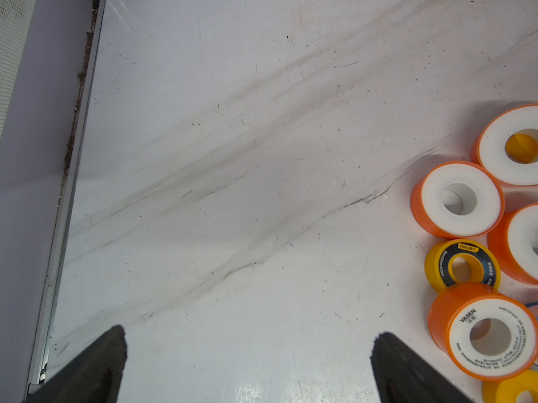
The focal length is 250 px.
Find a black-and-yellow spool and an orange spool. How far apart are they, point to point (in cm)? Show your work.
Black-and-yellow spool: pixel (450, 250), depth ≈ 23.8 cm
Orange spool: pixel (485, 329), depth ≈ 22.3 cm
Gap across the image ≈ 6.8 cm
Depth gap = 23.8 − 22.3 = 1.5 cm
Total distance = √(gap across the image² + depth gap²) = √(6.8² + 1.5²) = 7.0 cm
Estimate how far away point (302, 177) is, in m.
0.291
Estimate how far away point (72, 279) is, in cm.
31.2
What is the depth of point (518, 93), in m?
0.272
